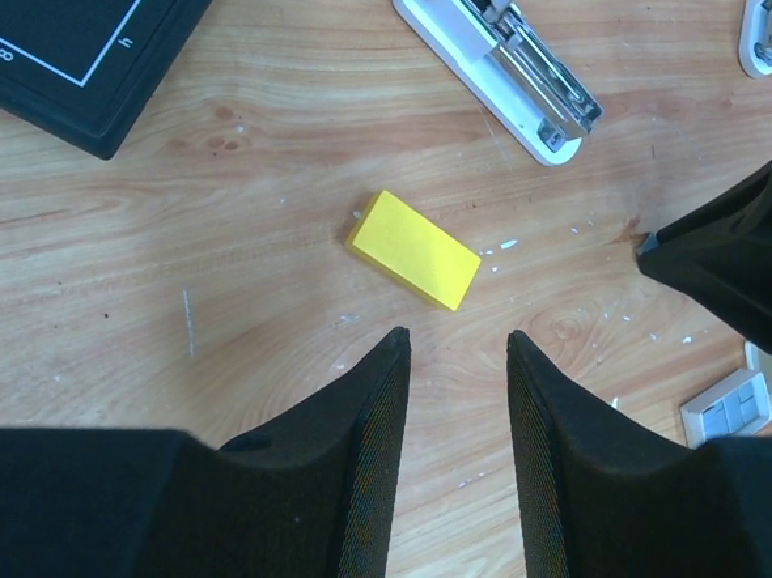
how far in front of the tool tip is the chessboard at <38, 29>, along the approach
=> 2.6in
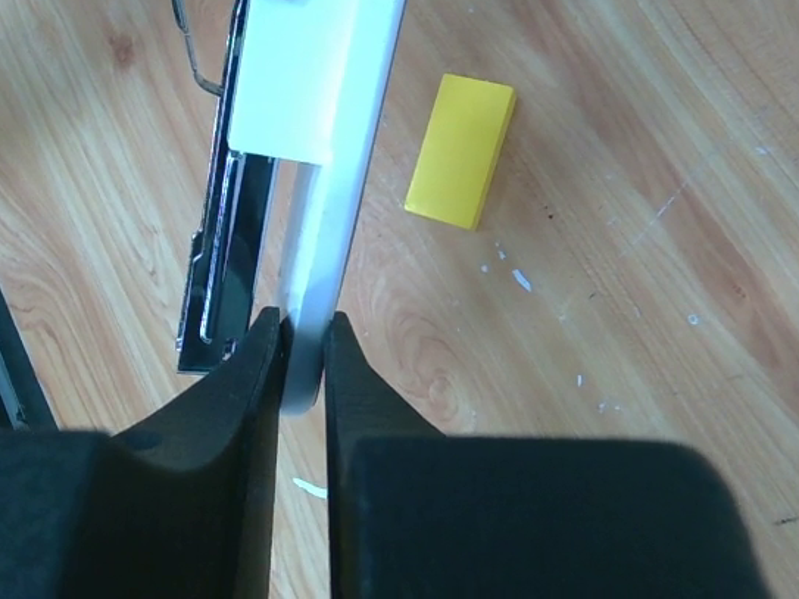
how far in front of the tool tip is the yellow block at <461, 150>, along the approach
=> 3.3in
